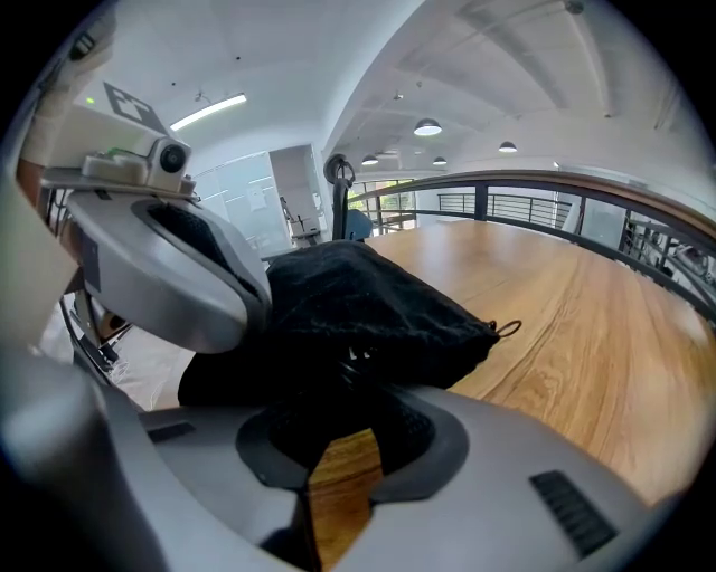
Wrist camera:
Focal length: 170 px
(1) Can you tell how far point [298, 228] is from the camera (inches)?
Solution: Around 174.7in.
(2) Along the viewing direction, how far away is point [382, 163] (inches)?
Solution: Close to 178.4in.
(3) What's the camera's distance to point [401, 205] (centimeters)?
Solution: 575.8cm from the camera.
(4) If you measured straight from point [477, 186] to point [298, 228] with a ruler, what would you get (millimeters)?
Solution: It comes to 4591mm.
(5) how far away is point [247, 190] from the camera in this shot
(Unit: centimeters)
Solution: 252.9cm from the camera.
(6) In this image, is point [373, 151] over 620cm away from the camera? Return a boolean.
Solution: False
